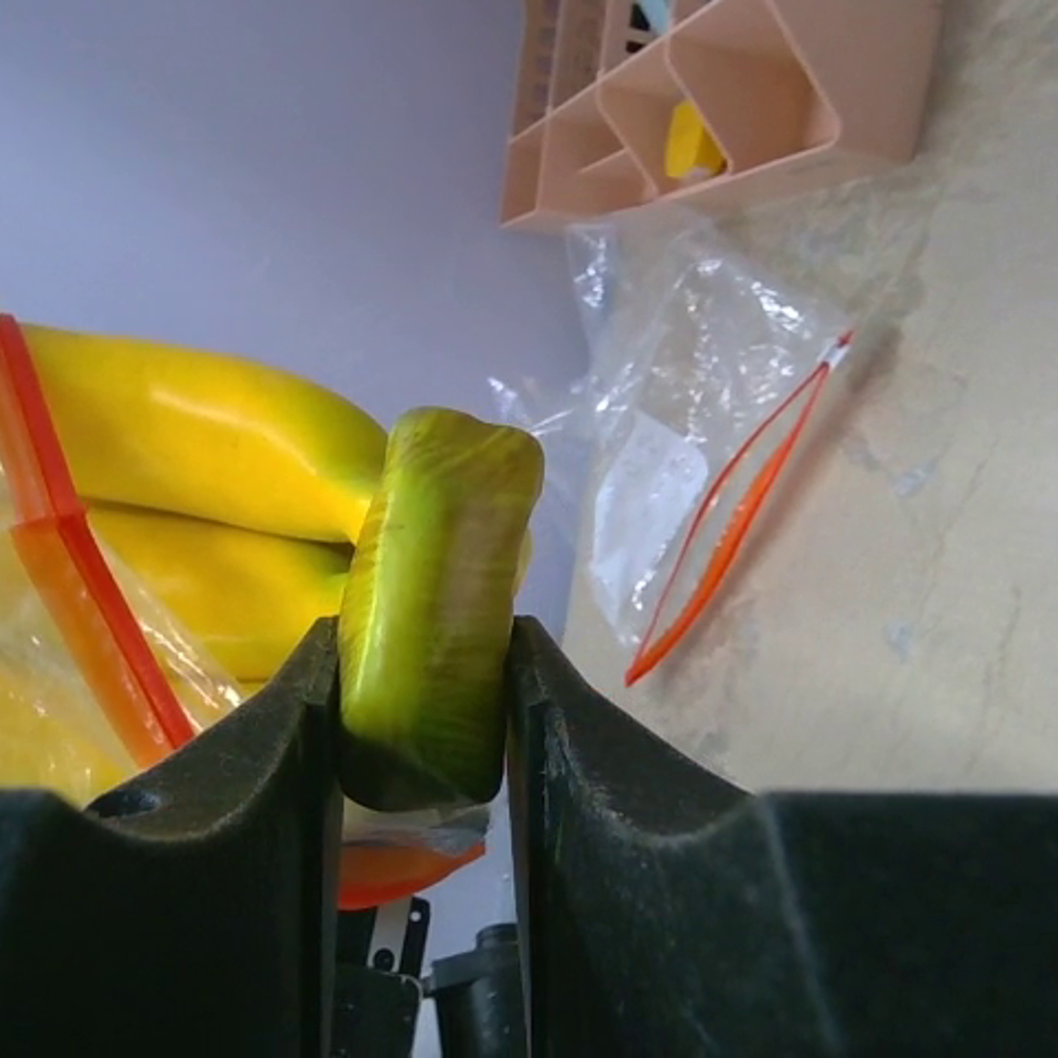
- the yellow-green stub near (428, 596) longest visible dimension: 0.055 metres
- the yellow-green stub near (428, 596) grasp width: 0.024 metres
